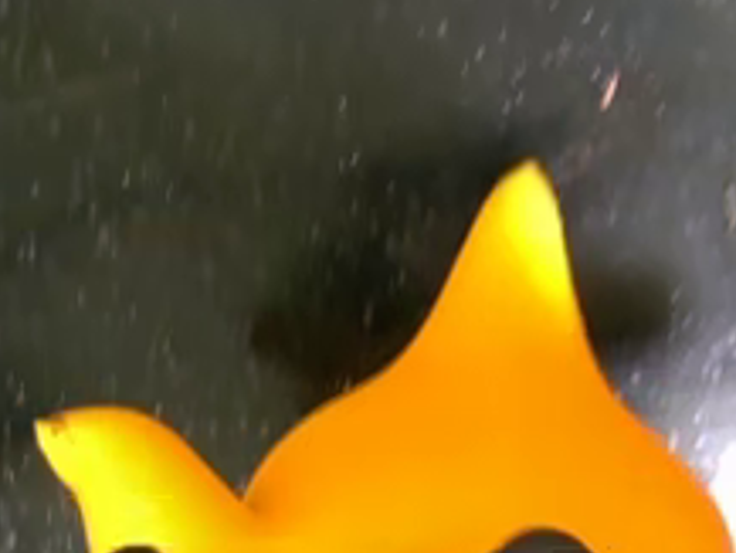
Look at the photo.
Input: How much distance separates the camera from pixel 86,11?
A) 6.8 inches
B) 11.8 inches
Output: A
Input: Looking at this photo, what's the depth of pixel 602,201?
A) 6.7 inches
B) 3.3 inches
Output: A
Input: distance from camera to pixel 296,140?
A) 12.8 inches
B) 24.0 inches
C) 6.8 inches
D) 3.6 inches
Output: C
Input: For this image, determine the depth of pixel 228,364.
A) 12.0 inches
B) 35.7 inches
C) 6.9 inches
D) 20.7 inches
Output: C
